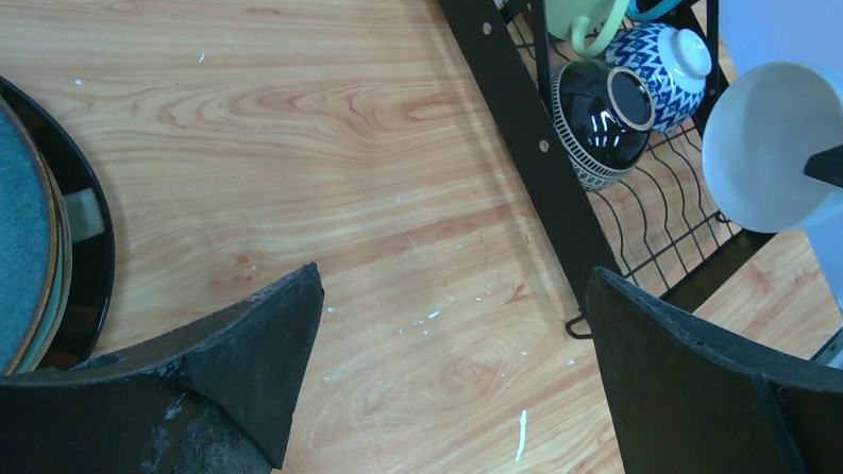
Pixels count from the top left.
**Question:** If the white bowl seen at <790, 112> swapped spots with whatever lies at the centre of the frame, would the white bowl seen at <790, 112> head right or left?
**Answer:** left

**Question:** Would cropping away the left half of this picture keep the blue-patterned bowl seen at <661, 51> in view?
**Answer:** yes

